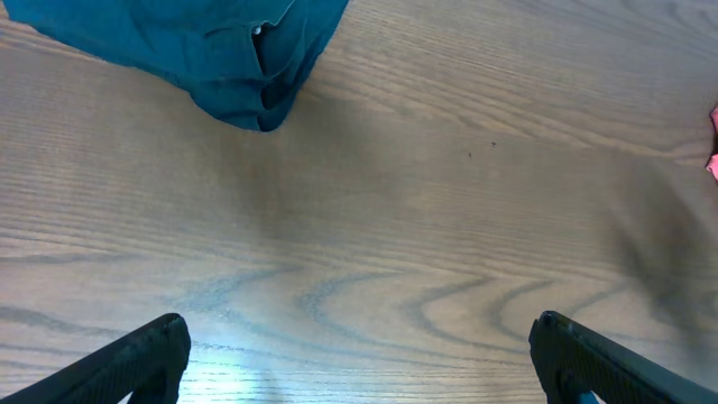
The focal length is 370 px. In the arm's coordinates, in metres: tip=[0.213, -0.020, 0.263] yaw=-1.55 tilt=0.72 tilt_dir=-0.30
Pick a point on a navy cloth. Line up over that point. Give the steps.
Navy cloth: pixel (232, 49)
Spot straight below the gripper: (283, 297)
Offset right in the image: about -0.060 m
Offset up in the image: about 0.198 m
Image right, in the arm's axes = (cos(yaw), sin(yaw)) = (cos(-1.55), sin(-1.55)) = (0.021, -1.000)
Image up, in the arm's axes = (-sin(yaw), cos(yaw)) = (1.000, 0.021)
Move = offset right * image right + offset up * image up = -0.060 * (0.021, -1.000) + 0.198 * (1.000, 0.021) = (0.197, 0.064) m
Target = tip + move = (0.213, -0.020) + (0.197, 0.064) = (0.410, 0.044) m
Length of the move = sqrt(0.197^2 + 0.064^2) = 0.207 m
Lined up to begin with (within 0.02 m)? 0.207 >= 0.02, so no
